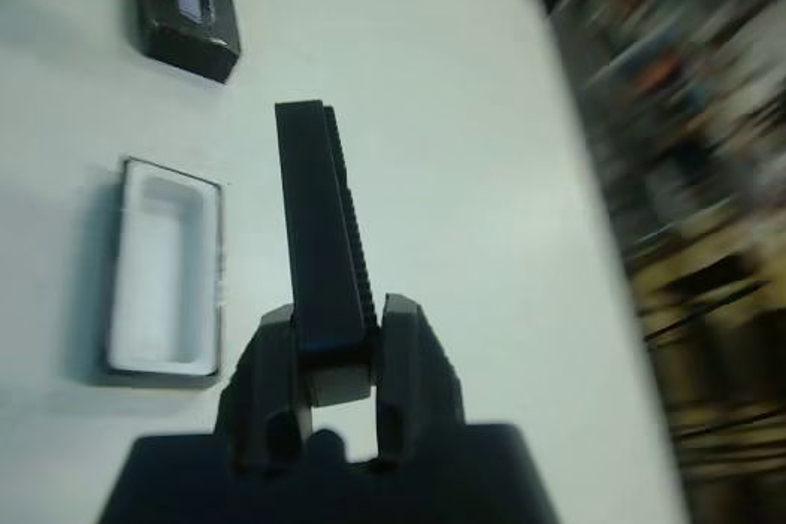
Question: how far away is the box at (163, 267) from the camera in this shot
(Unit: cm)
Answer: ~22.7 cm

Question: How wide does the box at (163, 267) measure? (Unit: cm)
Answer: ~4.7 cm

